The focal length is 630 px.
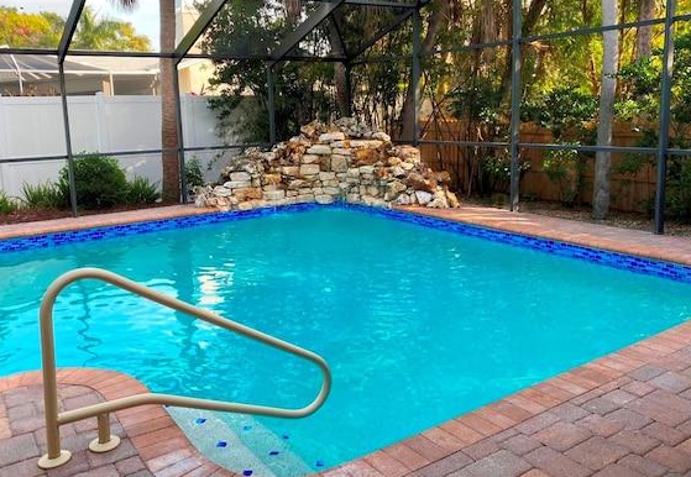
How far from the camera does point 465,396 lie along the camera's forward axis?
3846 mm

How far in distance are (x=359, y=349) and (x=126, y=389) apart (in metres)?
1.81

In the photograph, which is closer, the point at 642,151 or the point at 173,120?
the point at 642,151

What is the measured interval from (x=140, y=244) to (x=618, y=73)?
6352mm

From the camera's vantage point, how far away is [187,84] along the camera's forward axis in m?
19.3

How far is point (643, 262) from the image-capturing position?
247 inches

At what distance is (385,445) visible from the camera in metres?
3.33

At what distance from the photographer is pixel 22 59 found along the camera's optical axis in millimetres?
10572

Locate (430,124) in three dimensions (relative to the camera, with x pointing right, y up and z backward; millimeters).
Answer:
(1522, 2043, -11261)

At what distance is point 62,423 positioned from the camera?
2473 millimetres

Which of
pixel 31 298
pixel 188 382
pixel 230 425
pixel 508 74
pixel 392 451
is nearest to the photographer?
pixel 392 451

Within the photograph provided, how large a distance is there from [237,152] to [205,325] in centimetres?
677

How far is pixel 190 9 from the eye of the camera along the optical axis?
11.4 metres

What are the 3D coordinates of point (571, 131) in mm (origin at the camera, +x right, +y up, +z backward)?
(3247, 1536, -9091)

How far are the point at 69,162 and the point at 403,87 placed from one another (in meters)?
5.96

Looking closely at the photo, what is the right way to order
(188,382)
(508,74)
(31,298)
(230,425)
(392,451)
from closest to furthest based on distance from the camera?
1. (392,451)
2. (230,425)
3. (188,382)
4. (31,298)
5. (508,74)

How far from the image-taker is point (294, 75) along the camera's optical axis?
38.1 feet

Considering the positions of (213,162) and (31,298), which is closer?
(31,298)

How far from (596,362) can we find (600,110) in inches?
211

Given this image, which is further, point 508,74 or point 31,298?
point 508,74

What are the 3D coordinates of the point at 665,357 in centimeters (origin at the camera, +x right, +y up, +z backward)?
(189, -70, -375)

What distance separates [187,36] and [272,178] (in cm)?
256

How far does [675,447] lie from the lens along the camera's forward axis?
2724 millimetres
